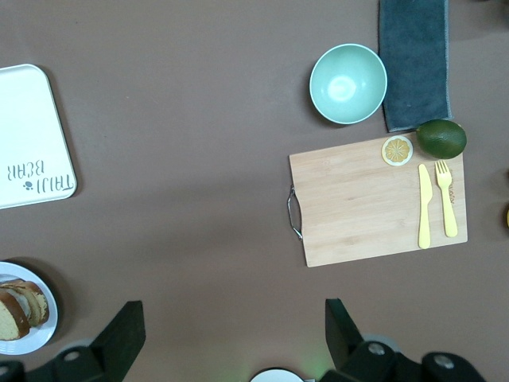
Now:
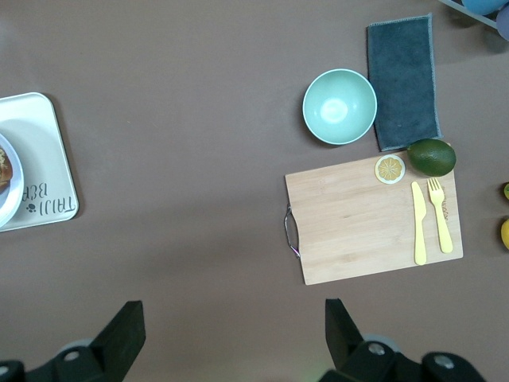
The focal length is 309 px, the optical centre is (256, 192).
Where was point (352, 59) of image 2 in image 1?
[363, 33]
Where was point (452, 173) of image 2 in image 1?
[461, 155]
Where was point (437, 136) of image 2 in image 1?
[447, 117]
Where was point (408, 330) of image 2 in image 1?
[408, 313]
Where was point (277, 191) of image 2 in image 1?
[280, 171]
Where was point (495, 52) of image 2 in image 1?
out of view
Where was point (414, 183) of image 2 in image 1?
[422, 165]
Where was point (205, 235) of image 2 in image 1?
[206, 216]
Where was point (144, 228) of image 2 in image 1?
[144, 208]
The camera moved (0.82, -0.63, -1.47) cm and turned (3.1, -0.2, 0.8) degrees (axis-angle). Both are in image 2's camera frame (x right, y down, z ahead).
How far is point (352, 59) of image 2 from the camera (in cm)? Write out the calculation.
In image 1: (363, 33)
Lens distortion: small
With the camera's turn undone = (363, 33) rotated by (-3.1, 0.2, -0.8) degrees = (359, 52)
Parallax in x = 359 - 352 = 7 px, too small to triangulate
Estimated depth ≈ 58.9 cm
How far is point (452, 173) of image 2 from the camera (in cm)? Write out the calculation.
In image 1: (461, 155)
Lens distortion: small
With the camera's turn undone = (461, 155) rotated by (-3.1, 0.2, -0.8) degrees = (461, 169)
Parallax in x = 461 - 452 = 9 px, too small to triangulate
Estimated depth ≈ 60.6 cm
